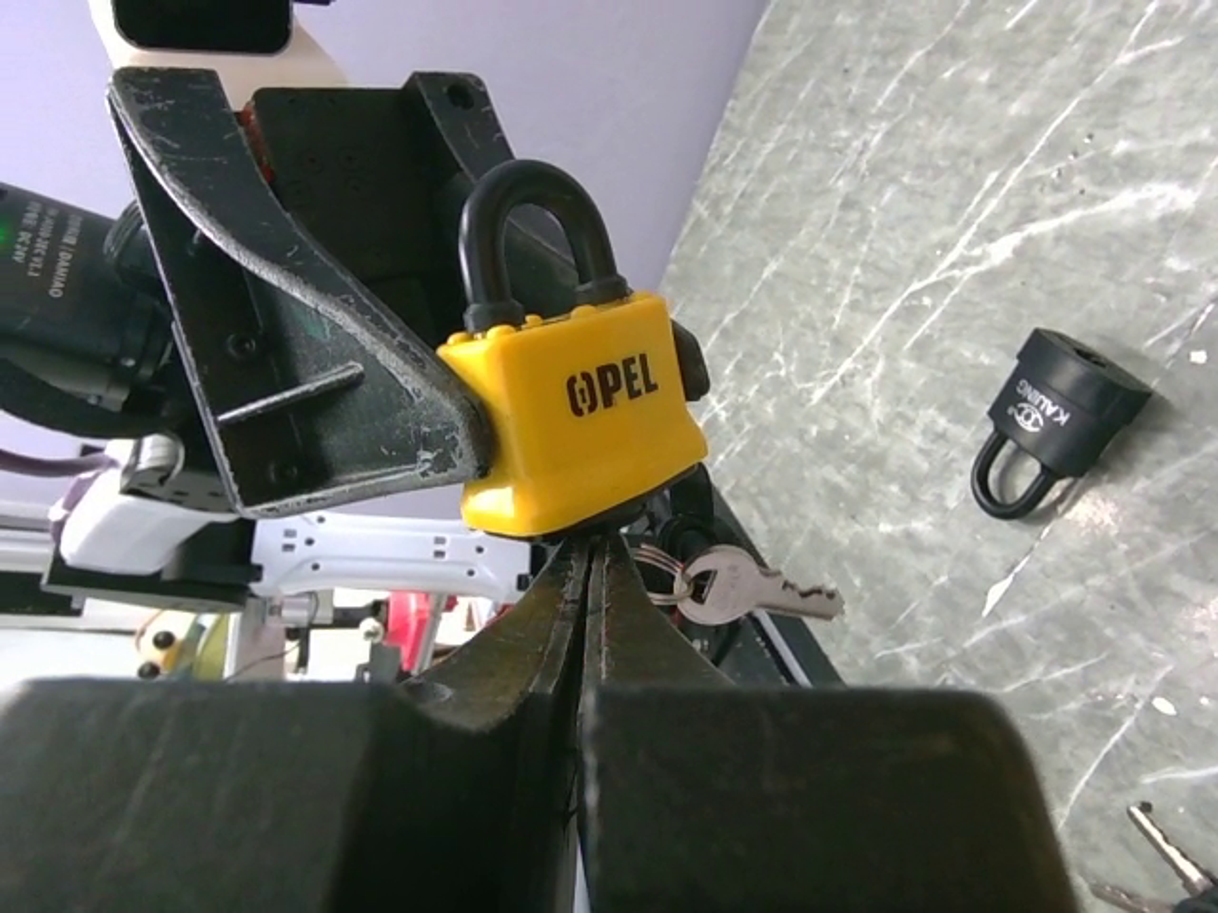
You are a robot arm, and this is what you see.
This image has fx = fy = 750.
(1) Dragging the mouse pointer from the black padlock @ (1062, 404) to the shackle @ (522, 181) in this image, which way would it move, left or right?
Solution: left
(2) If a gripper meant to grasp the leftmost of the black padlock @ (1062, 404) or the yellow padlock @ (581, 394) in the image slipped onto the other one, which did it end up grasping?
Solution: the black padlock
(3) Suppose the silver key @ (743, 588) gets carried past the shackle to its far side. Would it go left or right across the image?
Solution: left
(4) If fog creeps into the image from the bottom edge, which of the black padlock @ (1062, 404) or the silver key @ (743, 588) is swallowed first?
Solution: the silver key
(5) If fog creeps into the image from the top edge, which of the yellow padlock @ (581, 394) or the silver key @ (743, 588) is swallowed first?
Solution: the yellow padlock
(6) If paint floods the photo upward from the bottom, does the shackle stay clear of it longer than the yellow padlock @ (581, 394)?
Solution: yes
